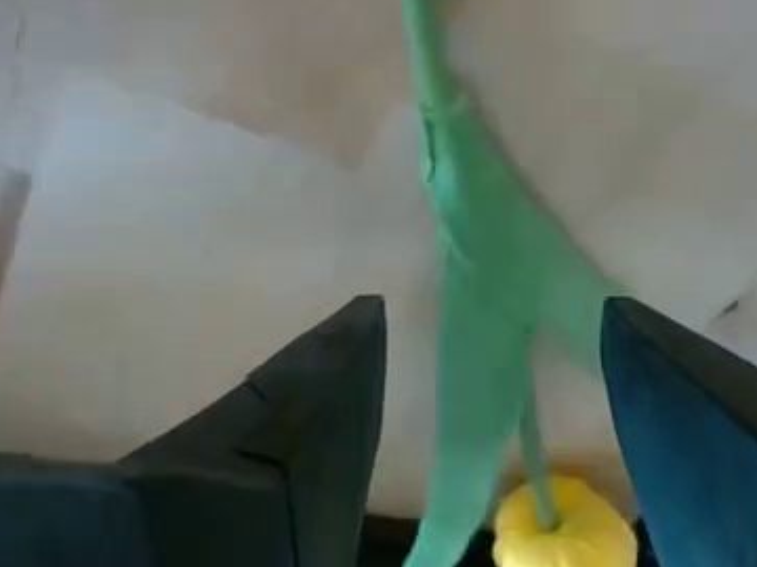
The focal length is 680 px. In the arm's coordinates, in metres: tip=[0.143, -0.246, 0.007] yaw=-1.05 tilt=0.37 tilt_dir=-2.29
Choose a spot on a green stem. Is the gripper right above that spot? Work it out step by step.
Green stem: at (478, 303)
Spot straight below the gripper: (480, 245)
Offset right in the picture ~ 0.000 m
Offset up in the picture ~ -0.016 m
Picture right, in the arm's axes = (cos(yaw), sin(yaw)) = (cos(-1.05), sin(-1.05)) = (0.498, -0.867)
Picture up, in the arm's axes = (-sin(yaw), cos(yaw)) = (0.867, 0.498)
Move = offset right * picture right + offset up * picture up = 0.000 * (0.498, -0.867) + (-0.016) * (0.867, 0.498) = (-0.014, -0.008) m
New position = tip + move = (0.143, -0.246) + (-0.014, -0.008) = (0.129, -0.254) m
Length of the move = sqrt((-0.014)**2 + (-0.008)**2) = 0.016 m
Lined up (within 0.02 m)? 0.016 < 0.02, so yes
